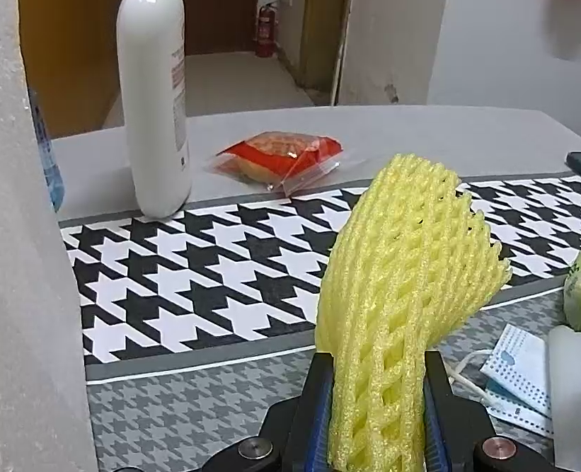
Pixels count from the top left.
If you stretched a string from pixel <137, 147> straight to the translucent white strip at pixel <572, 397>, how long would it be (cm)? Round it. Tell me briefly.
About 26 cm, straight-line.

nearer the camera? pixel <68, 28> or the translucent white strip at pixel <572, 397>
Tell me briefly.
Going with the translucent white strip at pixel <572, 397>.

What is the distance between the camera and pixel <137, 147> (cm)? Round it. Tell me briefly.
Its depth is about 25 cm.

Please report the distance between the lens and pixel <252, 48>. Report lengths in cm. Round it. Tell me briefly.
Roughly 355 cm.

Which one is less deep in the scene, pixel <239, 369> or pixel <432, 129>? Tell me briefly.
Pixel <239, 369> is the nearer one.

